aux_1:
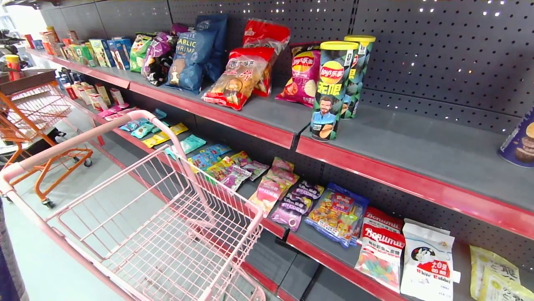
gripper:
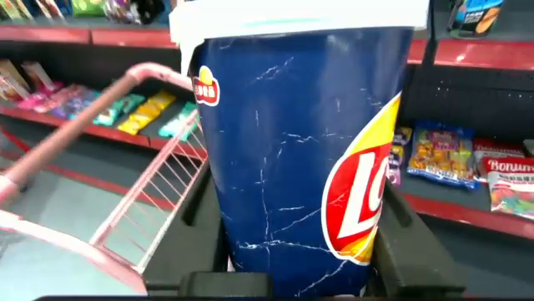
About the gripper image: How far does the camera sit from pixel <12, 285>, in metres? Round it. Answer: 1.3
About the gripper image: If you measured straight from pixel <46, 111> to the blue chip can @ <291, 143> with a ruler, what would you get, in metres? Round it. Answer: 1.6
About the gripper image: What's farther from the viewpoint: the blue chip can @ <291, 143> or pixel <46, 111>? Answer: pixel <46, 111>
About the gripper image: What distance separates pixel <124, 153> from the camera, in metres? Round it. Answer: 1.6
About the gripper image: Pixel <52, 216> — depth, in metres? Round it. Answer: 1.6
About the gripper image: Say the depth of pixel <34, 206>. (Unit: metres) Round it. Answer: 1.6
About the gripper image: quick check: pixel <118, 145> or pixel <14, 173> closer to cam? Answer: pixel <14, 173>
